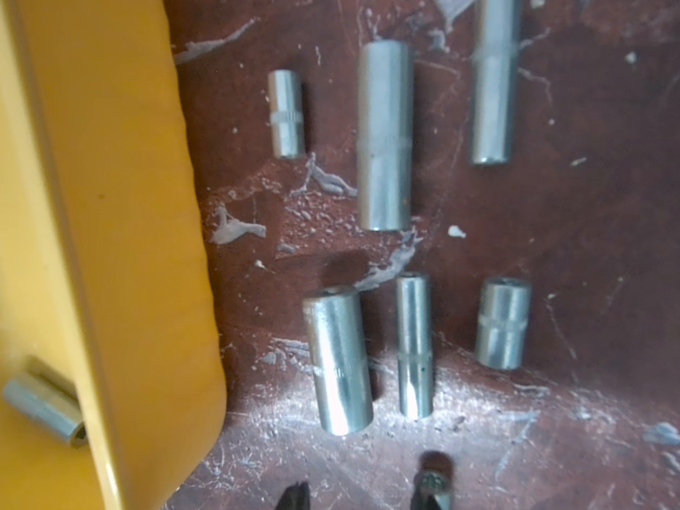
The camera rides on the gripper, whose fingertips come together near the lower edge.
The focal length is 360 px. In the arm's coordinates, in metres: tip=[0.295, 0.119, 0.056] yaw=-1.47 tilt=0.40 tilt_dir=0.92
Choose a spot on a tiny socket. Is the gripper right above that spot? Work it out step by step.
Tiny socket: at (431, 481)
Spot straight below the gripper: (395, 413)
Gap right in the picture ≈ 0.015 m
Gap up in the picture ≈ -0.022 m
Picture right, in the arm's axes = (cos(yaw), sin(yaw)) = (cos(-1.47), sin(-1.47)) = (0.101, -0.995)
Picture up, in the arm's axes = (-sin(yaw), cos(yaw)) = (0.995, 0.101)
Move = gap right * picture right + gap up * picture up = 0.015 * (0.101, -0.995) + (-0.022) * (0.995, 0.101) = (-0.020, -0.017) m
Target = tip + move = (0.295, 0.119) + (-0.020, -0.017) = (0.275, 0.102) m
Length of the move = sqrt((-0.020)^2 + (-0.017)^2) = 0.026 m
Lined up (within 0.02 m)? 0.026 >= 0.02, so no
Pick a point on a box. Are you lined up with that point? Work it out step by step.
Box: at (114, 202)
Spot straight below the gripper: (395, 413)
Gap right in the picture ≈ -0.069 m
Gap up in the picture ≈ 0.072 m
Picture right, in the arm's axes = (cos(yaw), sin(yaw)) = (cos(-1.47), sin(-1.47)) = (0.101, -0.995)
Picture up, in the arm's axes = (-sin(yaw), cos(yaw)) = (0.995, 0.101)
Move = gap right * picture right + gap up * picture up = -0.069 * (0.101, -0.995) + 0.072 * (0.995, 0.101) = (0.065, 0.076) m
Target = tip + move = (0.295, 0.119) + (0.065, 0.076) = (0.360, 0.195) m
Length of the move = sqrt(0.065^2 + 0.076^2) = 0.100 m
Lined up (within 0.02 m)? 0.100 >= 0.02, so no
